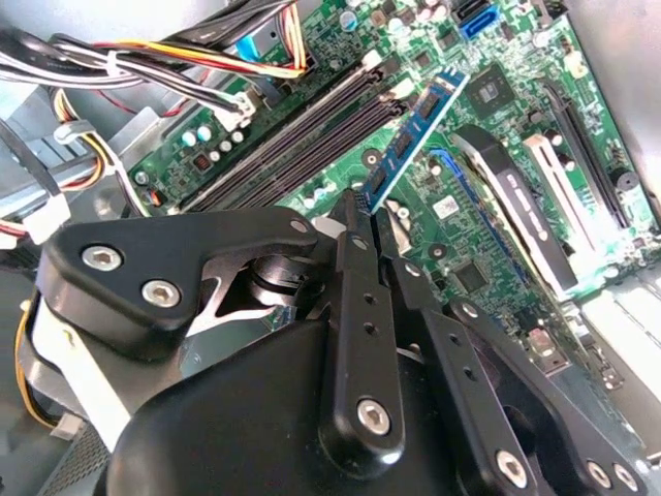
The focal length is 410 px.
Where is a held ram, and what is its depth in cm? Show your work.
Pixel: (419, 128)
Edges: (367, 202), (456, 70)
Apparent span = sqrt((456 - 367)^2 + (202 - 70)^2) = 159 px
True span ≈ 5.9 cm
Distance from the camera = focal length * true span / apparent span = 410 * 5.9 / 159 = 15.2 cm
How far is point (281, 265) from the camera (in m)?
0.114
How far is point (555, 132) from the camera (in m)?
0.222
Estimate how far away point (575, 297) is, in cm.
27.5
